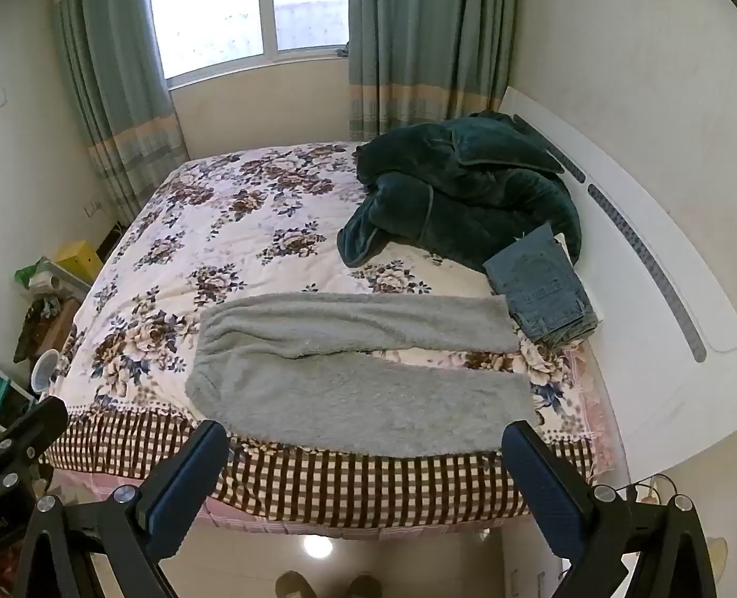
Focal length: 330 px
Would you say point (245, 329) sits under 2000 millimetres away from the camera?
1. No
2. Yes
2. Yes
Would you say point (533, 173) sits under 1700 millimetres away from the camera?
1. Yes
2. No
1. Yes
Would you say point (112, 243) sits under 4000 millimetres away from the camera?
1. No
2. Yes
2. Yes
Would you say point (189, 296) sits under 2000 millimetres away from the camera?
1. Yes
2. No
1. Yes
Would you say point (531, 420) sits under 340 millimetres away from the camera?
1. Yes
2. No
2. No
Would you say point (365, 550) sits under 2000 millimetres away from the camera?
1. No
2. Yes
2. Yes
